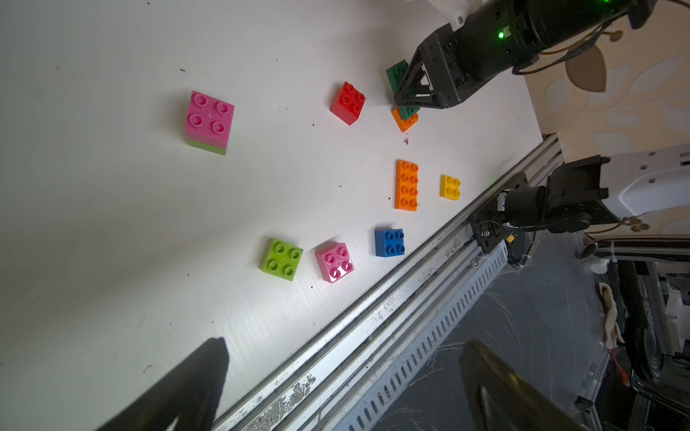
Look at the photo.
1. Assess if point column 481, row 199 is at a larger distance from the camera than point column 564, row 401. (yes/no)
No
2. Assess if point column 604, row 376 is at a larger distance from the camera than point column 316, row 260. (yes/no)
Yes
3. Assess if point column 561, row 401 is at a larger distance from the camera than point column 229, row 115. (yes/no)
Yes
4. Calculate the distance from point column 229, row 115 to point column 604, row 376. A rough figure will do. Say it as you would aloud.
Ninety-nine centimetres
